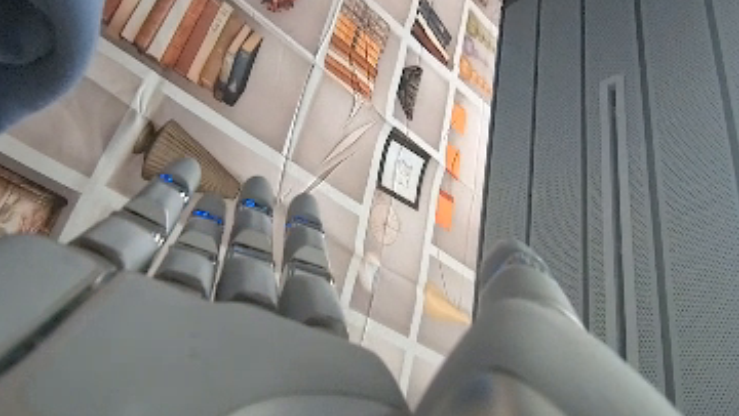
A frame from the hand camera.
- Distance between the spot at pixel (x=594, y=183) and the spot at pixel (x=528, y=140) please
A. 51.0 cm
B. 35.8 cm
- B
- How long would a straight line from the spot at pixel (x=352, y=287) to the spot at pixel (x=74, y=19) be?
A. 54.3 cm
B. 29.3 cm
C. 100.3 cm
- A
- From the camera, how far is the spot at pixel (x=610, y=152)?
A. 52.2 cm
B. 29.6 cm
C. 162.1 cm
D. 92.0 cm
- C
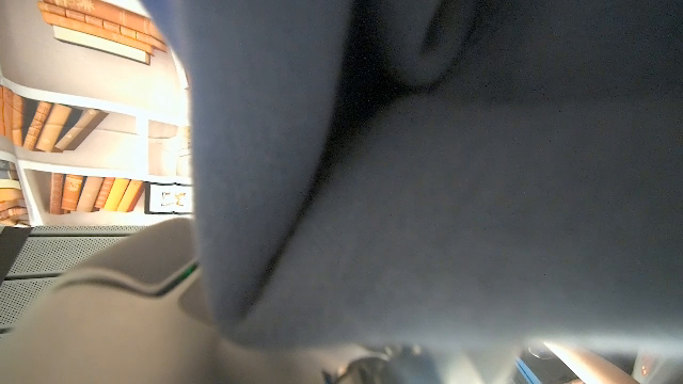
- Distance between the spot at pixel (x=131, y=206) and the spot at pixel (x=171, y=192) please
A. 13.9 cm
B. 8.6 cm
- B
- How long would a straight line from the spot at pixel (x=96, y=45) to the spot at pixel (x=138, y=164) be?
A. 72.0 cm
B. 38.2 cm
C. 135.7 cm
D. 20.3 cm
- D
- From the camera, how far is the spot at pixel (x=140, y=147)?
A. 101.2 cm
B. 46.2 cm
- B
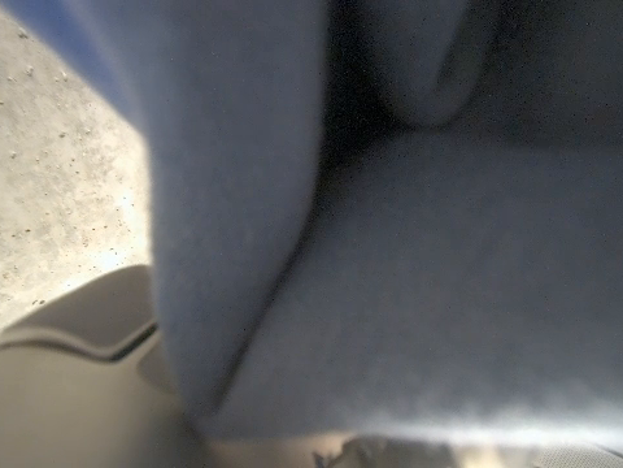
- Distance between the spot at pixel (x=21, y=209) and the spot at pixel (x=49, y=276) please
A. 31.0 cm
B. 9.2 cm
C. 20.7 cm
D. 13.8 cm
- B
- How long would a straight line from the spot at pixel (x=120, y=138) to the spot at pixel (x=83, y=199) be?
A. 9.2 cm
B. 4.8 cm
- A
- From the camera, how far is the spot at pixel (x=49, y=276)?
A. 100.7 cm
B. 63.3 cm
C. 39.8 cm
- C
